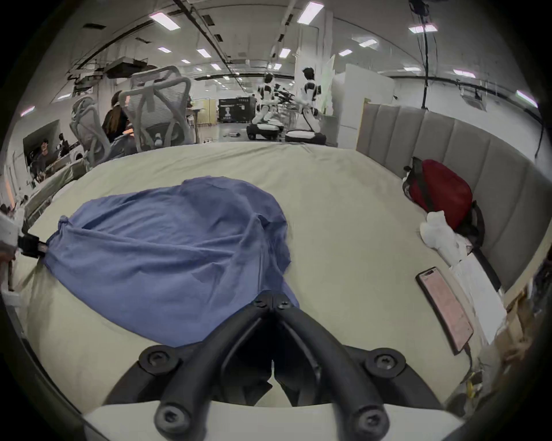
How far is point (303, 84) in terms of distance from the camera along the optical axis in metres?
2.047

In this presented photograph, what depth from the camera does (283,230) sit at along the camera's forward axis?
0.861 ft

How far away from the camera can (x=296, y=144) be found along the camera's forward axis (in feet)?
2.888

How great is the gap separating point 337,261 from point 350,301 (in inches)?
2.61

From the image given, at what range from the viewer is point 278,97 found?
262.6 cm

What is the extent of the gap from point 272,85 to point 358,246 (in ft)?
12.402

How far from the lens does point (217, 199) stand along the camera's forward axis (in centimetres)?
27.7

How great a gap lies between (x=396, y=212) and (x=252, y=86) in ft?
23.732

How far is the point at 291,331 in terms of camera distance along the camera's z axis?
6.7 cm

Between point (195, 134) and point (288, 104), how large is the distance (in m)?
2.360

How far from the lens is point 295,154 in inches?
26.99

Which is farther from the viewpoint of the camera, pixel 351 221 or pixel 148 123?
pixel 148 123

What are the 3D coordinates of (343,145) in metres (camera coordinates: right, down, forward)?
(1.238, -1.383, 2.640)

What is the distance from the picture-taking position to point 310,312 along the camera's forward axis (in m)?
0.167

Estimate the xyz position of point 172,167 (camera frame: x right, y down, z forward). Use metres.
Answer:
(-0.383, -0.197, 0.507)

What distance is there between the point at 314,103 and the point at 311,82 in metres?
0.390

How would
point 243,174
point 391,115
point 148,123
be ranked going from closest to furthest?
point 243,174
point 391,115
point 148,123

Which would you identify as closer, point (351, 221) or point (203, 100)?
point (351, 221)

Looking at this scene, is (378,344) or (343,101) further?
(343,101)

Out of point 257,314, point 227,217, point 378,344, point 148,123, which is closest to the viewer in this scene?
point 257,314

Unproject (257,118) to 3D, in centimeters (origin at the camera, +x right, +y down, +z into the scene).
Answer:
(-40.5, -221.8, 309.1)

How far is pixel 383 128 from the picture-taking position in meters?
0.641

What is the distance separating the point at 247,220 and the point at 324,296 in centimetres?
15.5
